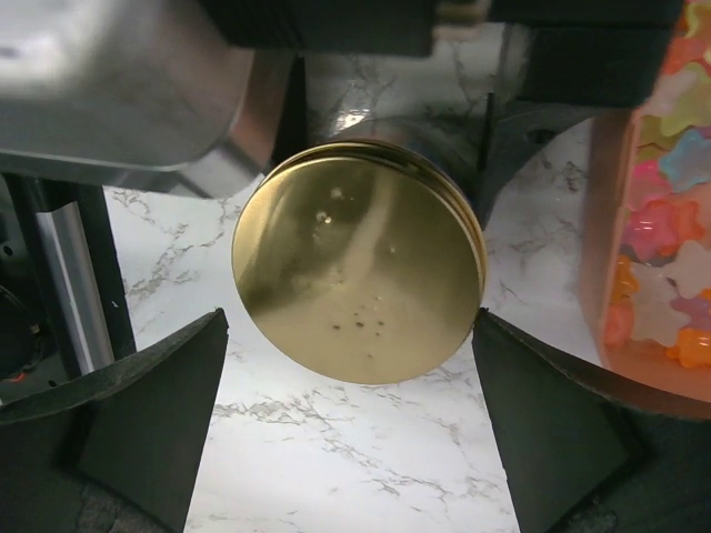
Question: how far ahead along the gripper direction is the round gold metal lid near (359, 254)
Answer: 0.9 cm

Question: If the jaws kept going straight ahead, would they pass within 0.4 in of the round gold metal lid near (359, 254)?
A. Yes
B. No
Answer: B.

